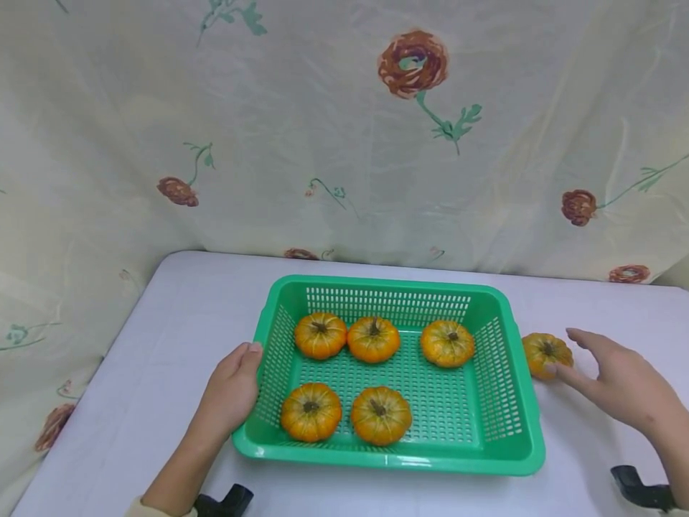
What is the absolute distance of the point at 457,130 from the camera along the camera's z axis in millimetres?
440

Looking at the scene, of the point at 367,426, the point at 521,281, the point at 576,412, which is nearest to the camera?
the point at 367,426

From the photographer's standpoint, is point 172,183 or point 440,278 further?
point 440,278

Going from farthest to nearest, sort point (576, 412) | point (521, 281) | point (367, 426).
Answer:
point (521, 281) → point (576, 412) → point (367, 426)

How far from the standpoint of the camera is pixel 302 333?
54.8 cm

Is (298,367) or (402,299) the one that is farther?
(402,299)

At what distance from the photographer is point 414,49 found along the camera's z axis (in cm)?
35.6

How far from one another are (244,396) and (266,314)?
0.13m

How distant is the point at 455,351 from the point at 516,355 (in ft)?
0.27

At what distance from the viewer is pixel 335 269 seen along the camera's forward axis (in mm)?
692

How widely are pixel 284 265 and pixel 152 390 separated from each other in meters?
0.31

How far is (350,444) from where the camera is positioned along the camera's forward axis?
1.591 ft

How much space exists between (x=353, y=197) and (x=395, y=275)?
20.3cm

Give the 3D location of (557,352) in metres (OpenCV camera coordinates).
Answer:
(0.314, 0.153, 0.527)

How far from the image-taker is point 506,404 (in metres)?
0.45

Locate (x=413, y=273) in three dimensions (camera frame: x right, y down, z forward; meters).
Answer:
(0.132, 0.031, 0.692)

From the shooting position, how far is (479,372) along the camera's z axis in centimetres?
52.3

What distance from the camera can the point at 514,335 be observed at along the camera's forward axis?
1.582 ft

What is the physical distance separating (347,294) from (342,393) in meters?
0.17

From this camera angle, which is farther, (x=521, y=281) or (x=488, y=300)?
(x=521, y=281)

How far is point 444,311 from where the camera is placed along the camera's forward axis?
59.5cm

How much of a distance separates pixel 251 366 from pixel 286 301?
12.9 cm

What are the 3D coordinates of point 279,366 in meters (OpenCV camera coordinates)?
(-0.091, 0.168, 0.518)
